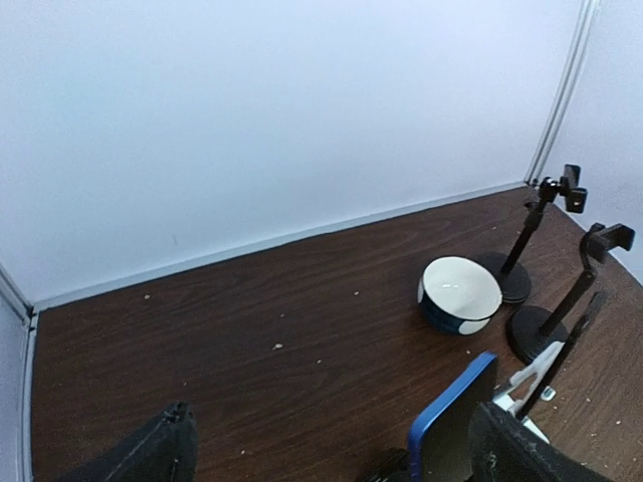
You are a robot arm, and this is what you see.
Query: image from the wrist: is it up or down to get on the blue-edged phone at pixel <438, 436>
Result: Down.
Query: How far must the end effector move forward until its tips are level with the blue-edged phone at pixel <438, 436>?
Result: 3.1 centimetres.
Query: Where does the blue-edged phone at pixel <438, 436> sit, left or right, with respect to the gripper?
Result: Right.
